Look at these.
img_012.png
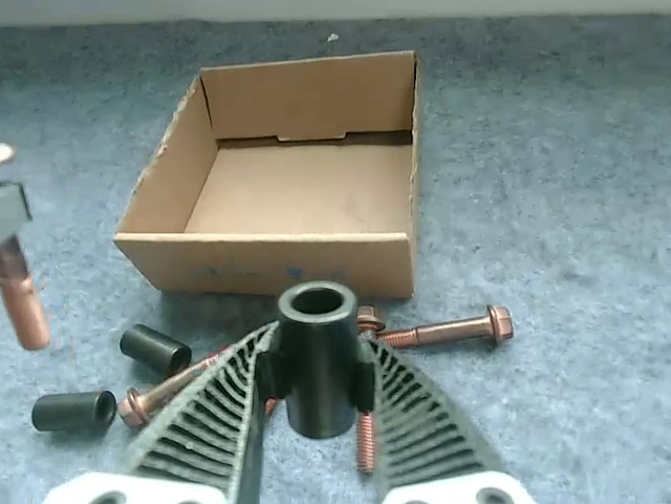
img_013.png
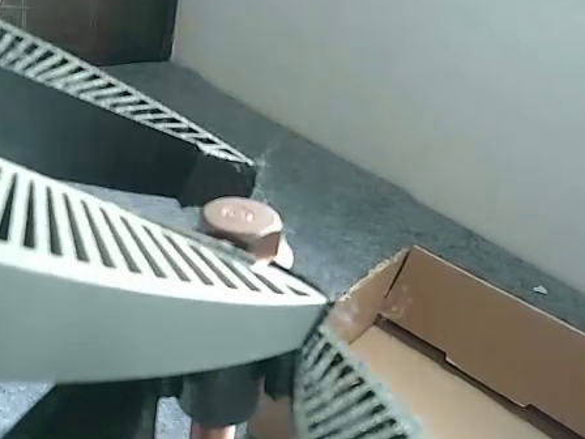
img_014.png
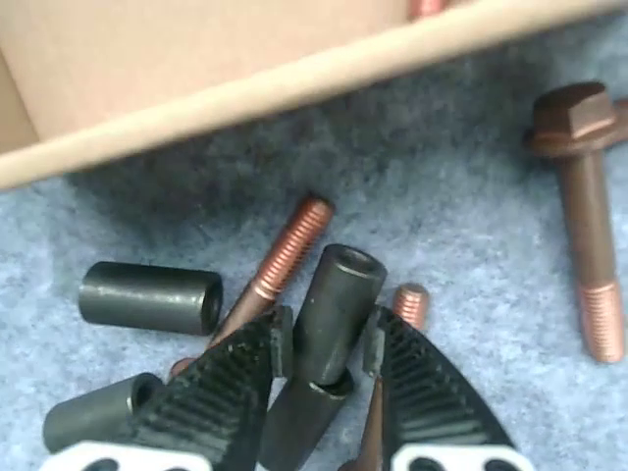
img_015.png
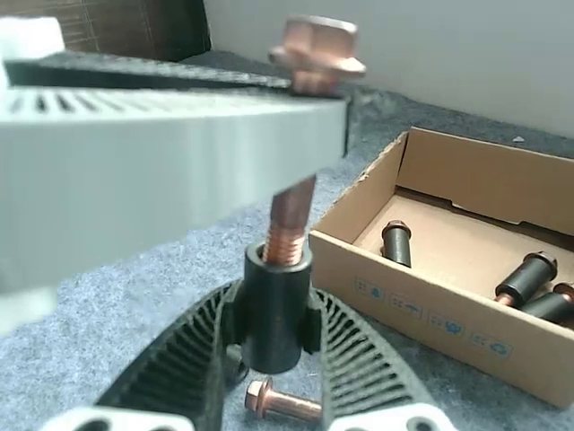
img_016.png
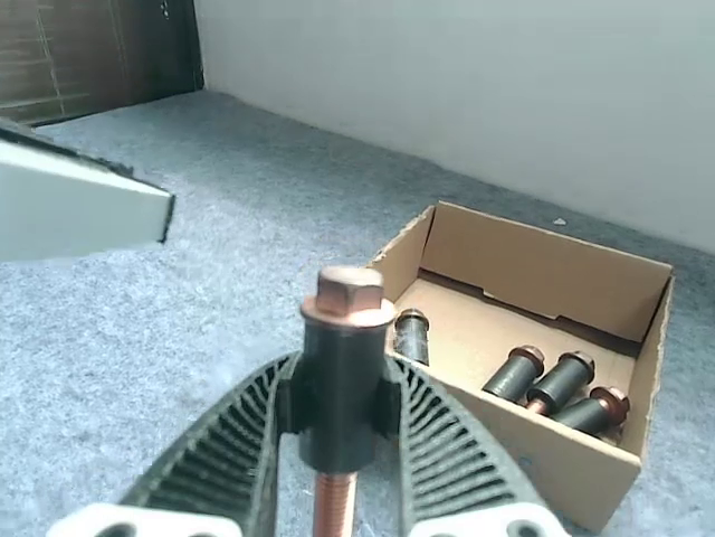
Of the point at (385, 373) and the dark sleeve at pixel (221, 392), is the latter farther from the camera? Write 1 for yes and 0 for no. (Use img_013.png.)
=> 0
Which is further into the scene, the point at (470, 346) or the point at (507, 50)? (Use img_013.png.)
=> The more distant is the point at (507, 50).
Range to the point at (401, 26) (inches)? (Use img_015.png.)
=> It's about 18.8 inches away.
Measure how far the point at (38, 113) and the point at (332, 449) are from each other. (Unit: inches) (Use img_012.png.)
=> Around 16.4 inches.
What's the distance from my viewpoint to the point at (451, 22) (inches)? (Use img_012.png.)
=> Looks like 16.4 inches.
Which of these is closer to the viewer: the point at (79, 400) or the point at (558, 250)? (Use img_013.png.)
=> Going with the point at (79, 400).
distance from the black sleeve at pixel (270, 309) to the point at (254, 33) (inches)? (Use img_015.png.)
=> approx 25.0 inches
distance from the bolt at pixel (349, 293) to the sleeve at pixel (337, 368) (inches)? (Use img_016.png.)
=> It comes to 0.7 inches.
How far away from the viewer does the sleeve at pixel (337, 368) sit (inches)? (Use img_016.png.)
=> Somewhere near 4.2 inches.
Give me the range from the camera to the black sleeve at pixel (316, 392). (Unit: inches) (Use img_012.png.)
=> The black sleeve at pixel (316, 392) sits about 4.4 inches away.
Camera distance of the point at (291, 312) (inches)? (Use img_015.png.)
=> Looks like 4.2 inches.
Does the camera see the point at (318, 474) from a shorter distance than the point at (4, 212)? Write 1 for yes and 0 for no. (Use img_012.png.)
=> 0
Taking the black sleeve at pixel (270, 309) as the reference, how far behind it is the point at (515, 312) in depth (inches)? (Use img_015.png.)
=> Close to 3.3 inches.
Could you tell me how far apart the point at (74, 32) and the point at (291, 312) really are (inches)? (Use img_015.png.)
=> About 25.9 inches apart.
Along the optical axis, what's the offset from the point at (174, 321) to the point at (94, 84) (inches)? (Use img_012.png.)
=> Around 7.1 inches, I think.
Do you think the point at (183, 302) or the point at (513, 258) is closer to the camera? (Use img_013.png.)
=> The point at (183, 302) sits closer.
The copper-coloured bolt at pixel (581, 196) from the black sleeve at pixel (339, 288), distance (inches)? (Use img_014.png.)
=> ~2.4 inches
